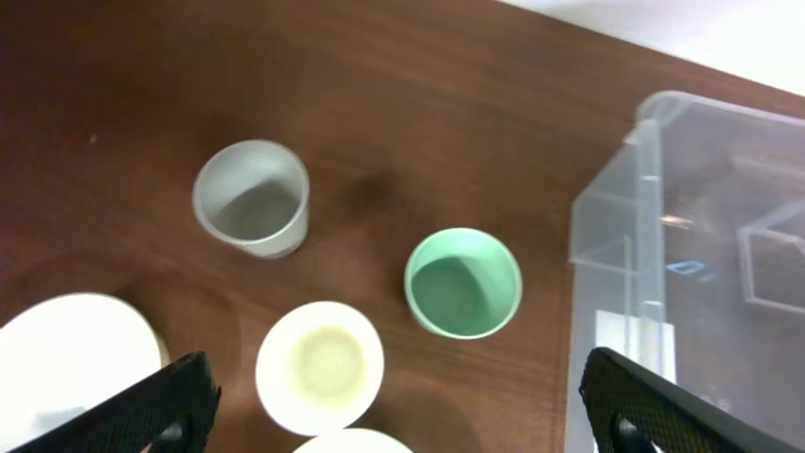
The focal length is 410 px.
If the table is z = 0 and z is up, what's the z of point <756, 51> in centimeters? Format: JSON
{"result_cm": 3.2}
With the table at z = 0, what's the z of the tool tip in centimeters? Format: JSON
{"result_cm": 25.2}
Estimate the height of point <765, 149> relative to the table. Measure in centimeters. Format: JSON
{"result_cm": 11.7}
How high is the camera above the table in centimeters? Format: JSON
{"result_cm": 35.3}
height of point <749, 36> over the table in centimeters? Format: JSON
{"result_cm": 4.6}
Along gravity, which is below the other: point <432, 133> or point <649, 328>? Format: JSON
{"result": "point <432, 133>"}
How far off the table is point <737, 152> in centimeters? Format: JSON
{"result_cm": 10.9}
